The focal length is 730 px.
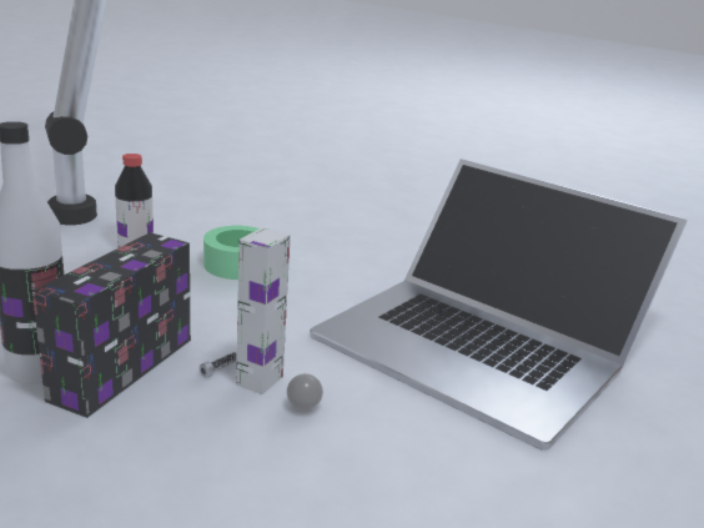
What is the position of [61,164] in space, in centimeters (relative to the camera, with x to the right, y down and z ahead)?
(-51.0, -17.6, 127.6)

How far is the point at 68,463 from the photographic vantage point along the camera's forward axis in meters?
0.74

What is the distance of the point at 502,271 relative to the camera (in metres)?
1.11

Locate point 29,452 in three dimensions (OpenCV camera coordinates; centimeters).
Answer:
(-33.4, 19.5, 74.6)

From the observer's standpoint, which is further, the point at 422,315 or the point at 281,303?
the point at 422,315

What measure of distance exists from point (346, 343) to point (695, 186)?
1.29m

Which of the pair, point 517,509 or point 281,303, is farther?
point 281,303

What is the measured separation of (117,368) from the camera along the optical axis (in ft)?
2.75

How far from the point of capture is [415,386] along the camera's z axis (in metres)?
0.92

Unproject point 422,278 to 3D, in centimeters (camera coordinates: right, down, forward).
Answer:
(11.3, 2.4, 117.0)

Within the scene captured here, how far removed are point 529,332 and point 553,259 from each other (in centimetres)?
11.6

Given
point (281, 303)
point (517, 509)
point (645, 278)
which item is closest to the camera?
point (517, 509)

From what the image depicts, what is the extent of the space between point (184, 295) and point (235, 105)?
148.4 cm

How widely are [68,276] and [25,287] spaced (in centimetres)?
5.0

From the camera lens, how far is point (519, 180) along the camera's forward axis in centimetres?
114.4

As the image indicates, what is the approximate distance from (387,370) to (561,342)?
269mm

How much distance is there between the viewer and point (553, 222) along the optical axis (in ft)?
3.60

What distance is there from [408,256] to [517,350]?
1.150 ft

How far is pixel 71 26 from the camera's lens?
47.47 inches

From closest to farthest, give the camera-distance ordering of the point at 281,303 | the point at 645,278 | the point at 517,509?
the point at 517,509, the point at 281,303, the point at 645,278

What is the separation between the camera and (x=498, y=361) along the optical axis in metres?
0.97

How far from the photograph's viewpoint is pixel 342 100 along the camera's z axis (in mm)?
2510

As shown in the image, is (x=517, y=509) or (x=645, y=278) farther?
(x=645, y=278)
